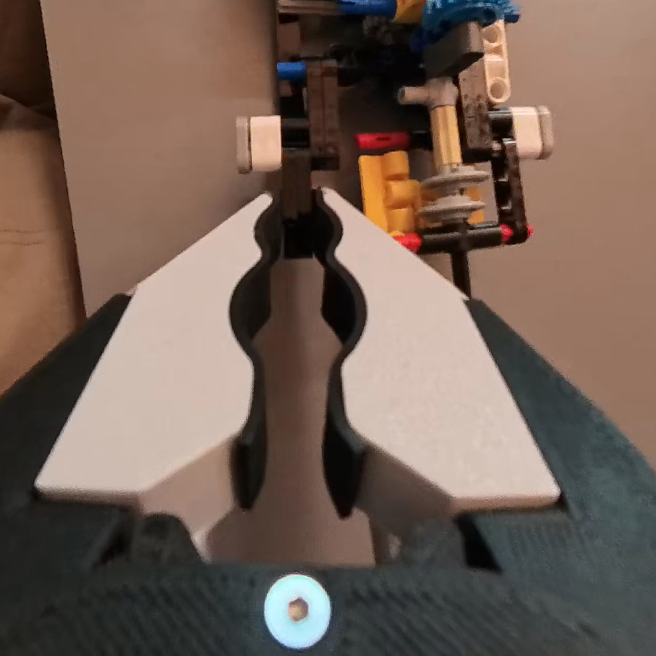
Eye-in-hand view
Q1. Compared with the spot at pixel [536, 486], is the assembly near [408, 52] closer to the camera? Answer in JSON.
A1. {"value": false}

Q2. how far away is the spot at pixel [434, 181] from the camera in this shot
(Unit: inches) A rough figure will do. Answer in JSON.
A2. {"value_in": 5}

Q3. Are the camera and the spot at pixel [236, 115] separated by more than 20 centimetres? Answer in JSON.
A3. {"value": false}

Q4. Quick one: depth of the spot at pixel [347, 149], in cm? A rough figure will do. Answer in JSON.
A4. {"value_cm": 18}

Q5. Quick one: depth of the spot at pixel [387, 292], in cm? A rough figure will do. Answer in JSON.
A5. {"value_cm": 10}

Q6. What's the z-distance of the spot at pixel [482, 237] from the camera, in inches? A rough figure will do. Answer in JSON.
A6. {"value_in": 6}

